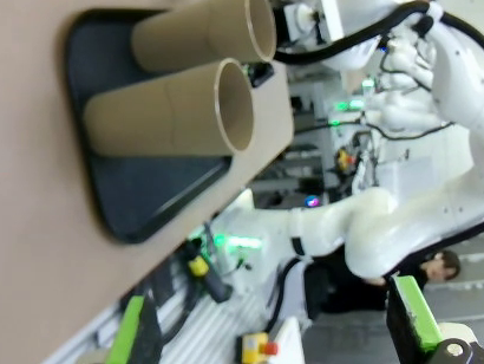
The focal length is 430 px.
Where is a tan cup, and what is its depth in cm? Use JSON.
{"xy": [231, 24], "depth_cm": 43.5}
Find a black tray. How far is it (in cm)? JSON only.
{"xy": [139, 192], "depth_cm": 49.5}
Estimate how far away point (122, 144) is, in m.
0.403
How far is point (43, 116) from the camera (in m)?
0.373
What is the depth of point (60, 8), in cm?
39.8
